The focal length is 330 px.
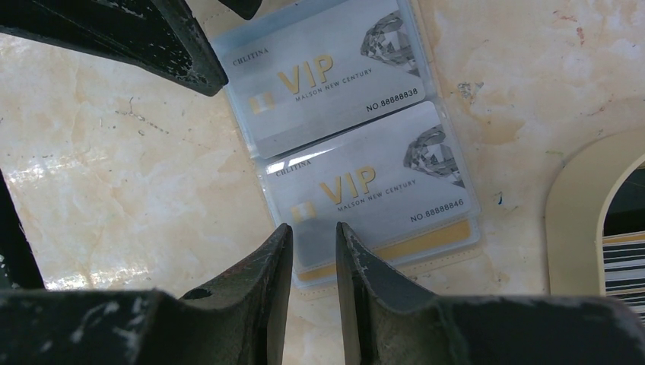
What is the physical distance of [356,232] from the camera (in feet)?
0.517

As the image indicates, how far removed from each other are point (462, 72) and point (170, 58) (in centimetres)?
13.0

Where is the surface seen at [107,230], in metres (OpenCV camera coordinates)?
(-0.127, 0.027, 0.192)

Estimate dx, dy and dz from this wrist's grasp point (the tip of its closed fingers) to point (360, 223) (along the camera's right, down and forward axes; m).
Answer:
(0.022, -0.002, 0.008)

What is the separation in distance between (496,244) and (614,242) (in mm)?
47

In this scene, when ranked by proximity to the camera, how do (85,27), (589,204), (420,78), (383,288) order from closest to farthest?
(383,288)
(85,27)
(589,204)
(420,78)

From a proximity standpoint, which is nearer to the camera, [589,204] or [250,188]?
[589,204]

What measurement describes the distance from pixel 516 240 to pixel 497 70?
8.7 centimetres

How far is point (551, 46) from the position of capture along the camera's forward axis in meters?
0.154

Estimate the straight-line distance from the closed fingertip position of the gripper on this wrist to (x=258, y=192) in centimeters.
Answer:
4.7

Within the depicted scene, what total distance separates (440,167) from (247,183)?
10.0 cm

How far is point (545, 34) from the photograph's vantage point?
0.504ft

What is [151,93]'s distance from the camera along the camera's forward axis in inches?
6.95

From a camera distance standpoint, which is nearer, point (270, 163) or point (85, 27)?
point (85, 27)

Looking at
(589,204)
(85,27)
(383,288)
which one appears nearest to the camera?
(383,288)

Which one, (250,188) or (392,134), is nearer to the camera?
(392,134)

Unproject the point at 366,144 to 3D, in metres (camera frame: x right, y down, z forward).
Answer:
(0.020, -0.019, 0.154)

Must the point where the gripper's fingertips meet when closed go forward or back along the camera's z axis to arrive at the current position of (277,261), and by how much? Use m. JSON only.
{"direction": "back", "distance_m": 0.050}

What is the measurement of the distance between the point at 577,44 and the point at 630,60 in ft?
0.081

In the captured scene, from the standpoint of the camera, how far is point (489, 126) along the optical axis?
162 millimetres

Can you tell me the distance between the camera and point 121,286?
0.647 feet

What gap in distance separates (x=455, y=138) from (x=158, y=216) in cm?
16.4

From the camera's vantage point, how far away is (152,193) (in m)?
0.186

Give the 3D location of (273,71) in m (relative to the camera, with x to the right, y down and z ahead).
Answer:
(-0.024, -0.054, 0.157)

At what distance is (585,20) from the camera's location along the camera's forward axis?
15.1 centimetres

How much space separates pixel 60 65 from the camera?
0.179 meters

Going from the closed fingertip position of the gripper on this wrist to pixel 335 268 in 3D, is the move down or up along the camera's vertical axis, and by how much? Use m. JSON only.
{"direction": "down", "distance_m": 0.021}
